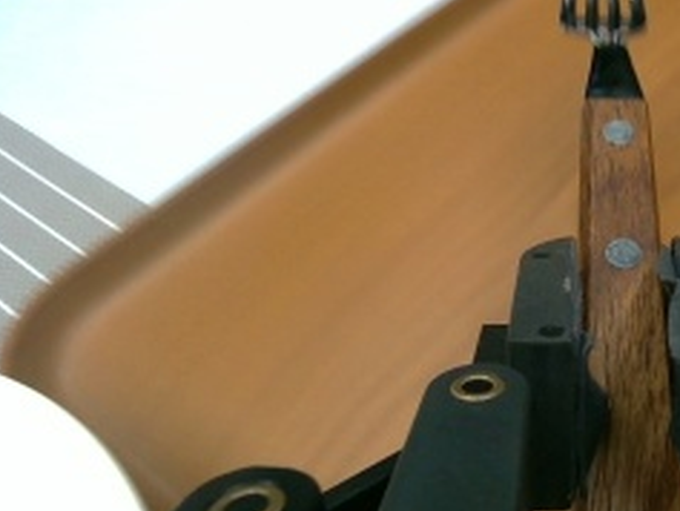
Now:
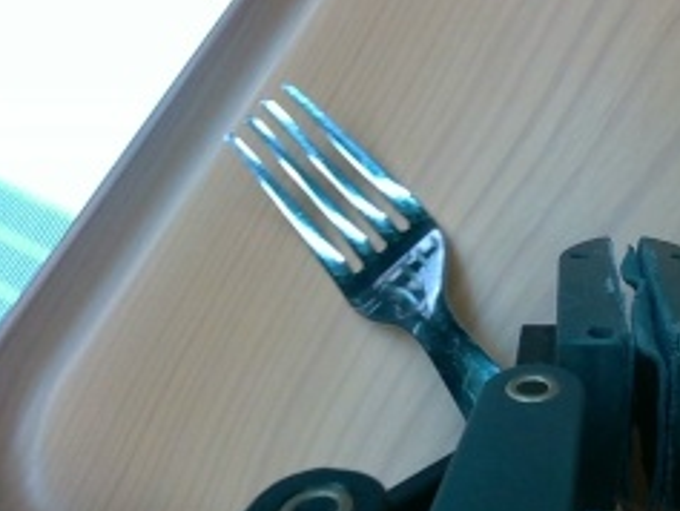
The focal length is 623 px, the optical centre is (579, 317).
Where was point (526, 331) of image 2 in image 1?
[486, 331]
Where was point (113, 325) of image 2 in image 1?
[159, 281]
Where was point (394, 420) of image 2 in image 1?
[374, 376]
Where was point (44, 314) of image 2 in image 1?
[109, 260]
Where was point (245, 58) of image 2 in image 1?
[314, 124]
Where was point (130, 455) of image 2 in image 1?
[151, 372]
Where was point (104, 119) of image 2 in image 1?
[175, 144]
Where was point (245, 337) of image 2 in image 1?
[269, 305]
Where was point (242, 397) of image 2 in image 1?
[256, 345]
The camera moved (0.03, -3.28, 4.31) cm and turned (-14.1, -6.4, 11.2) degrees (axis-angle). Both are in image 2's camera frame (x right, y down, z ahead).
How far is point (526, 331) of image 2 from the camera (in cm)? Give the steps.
Same point in image 1: (486, 331)
Lens distortion: small
Without the rotation = (486, 331) rotated by (14.1, 6.4, -11.2) degrees = (544, 188)
Parallax in y = 188 - 331 = -143 px
Pixels from centre = 188 - 317 = -129 px
Depth = (focal length * move down - pixels from centre * move ahead) / parallax = (623 * (-3.28) - (-129) * 4.31) / (-143) = (-2043.44 - (-555.99)) / (-143) = -1487.45 / (-143) = 10.4 cm
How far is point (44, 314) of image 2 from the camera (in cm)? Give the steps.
Same point in image 1: (109, 260)
Lens distortion: too large to triangulate
Estimated depth: about 14.1 cm
